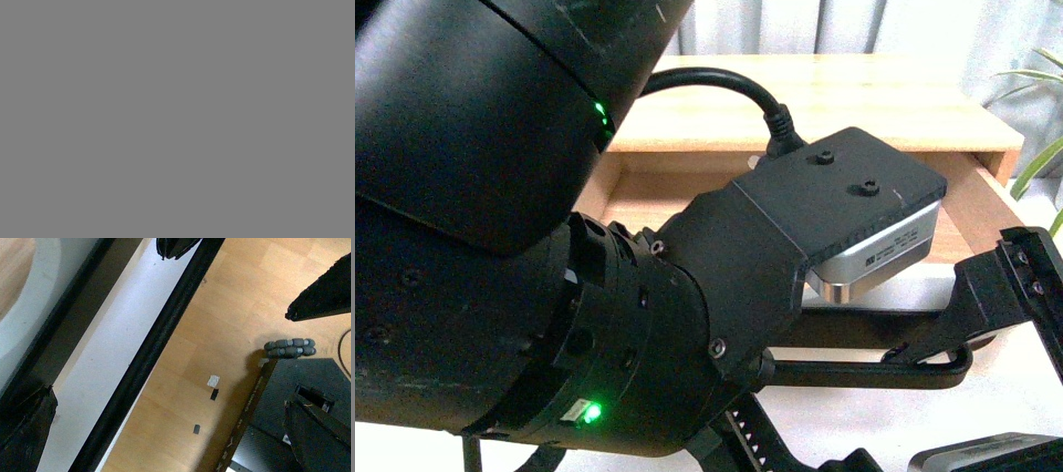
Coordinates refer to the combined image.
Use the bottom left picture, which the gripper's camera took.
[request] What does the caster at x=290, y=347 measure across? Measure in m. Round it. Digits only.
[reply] 0.06
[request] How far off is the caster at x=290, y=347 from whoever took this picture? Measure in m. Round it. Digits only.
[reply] 0.84
